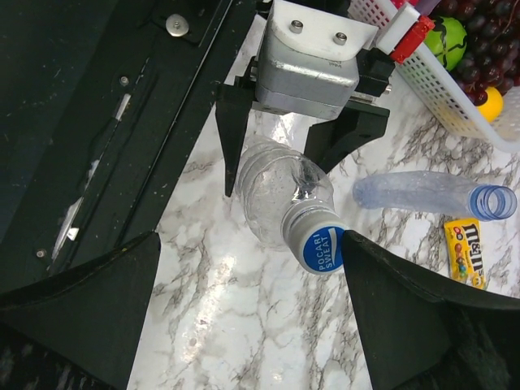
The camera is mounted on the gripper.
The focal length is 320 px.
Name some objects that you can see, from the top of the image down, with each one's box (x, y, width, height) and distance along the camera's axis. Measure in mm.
white plastic basket: [349, 0, 171, 152], 424 mm
dark grape bunch: [432, 0, 88, 106], 411 mm
green ball: [424, 17, 43, 54], 404 mm
yellow ball: [476, 87, 28, 36], 433 mm
yellow candy packet: [444, 219, 42, 70], 492 mm

